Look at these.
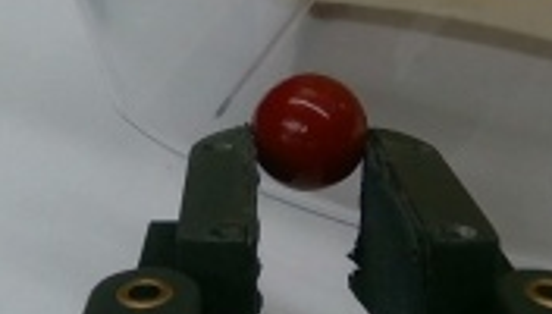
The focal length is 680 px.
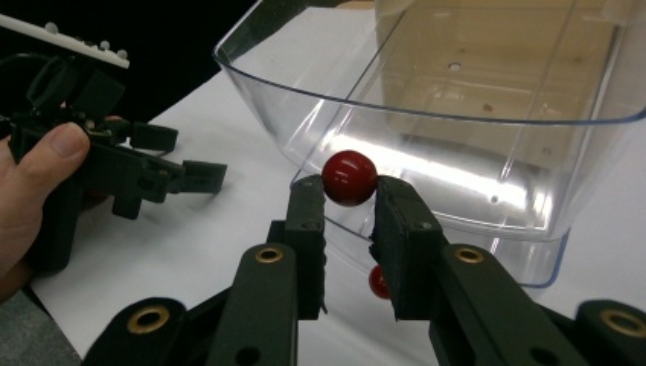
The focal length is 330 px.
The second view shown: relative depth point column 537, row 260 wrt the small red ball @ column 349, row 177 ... 7.3 centimeters
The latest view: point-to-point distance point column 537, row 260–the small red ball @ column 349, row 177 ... 13.9 centimeters
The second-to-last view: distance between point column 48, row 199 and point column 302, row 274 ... 7.9 centimeters
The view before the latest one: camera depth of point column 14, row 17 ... 25.0 centimeters
